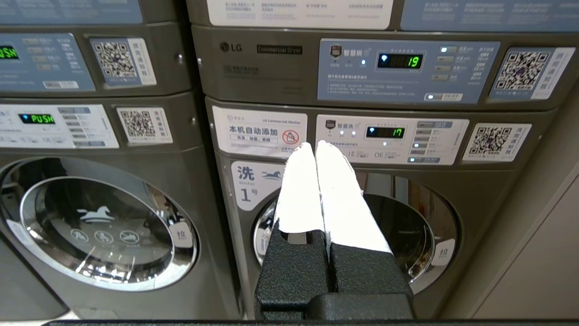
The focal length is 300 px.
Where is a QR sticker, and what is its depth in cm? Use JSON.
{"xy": [523, 66], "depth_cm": 48.6}
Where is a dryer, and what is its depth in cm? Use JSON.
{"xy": [433, 96], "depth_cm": 51.2}
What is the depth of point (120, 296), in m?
1.008
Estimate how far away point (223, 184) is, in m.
0.708
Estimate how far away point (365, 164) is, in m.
0.607
